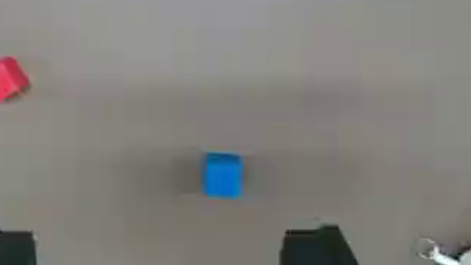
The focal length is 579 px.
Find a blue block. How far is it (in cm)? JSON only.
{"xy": [223, 175], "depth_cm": 58.0}
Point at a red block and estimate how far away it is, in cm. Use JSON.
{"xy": [0, 81], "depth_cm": 57.1}
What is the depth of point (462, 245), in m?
0.626
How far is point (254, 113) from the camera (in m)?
0.609
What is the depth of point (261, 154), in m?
0.615
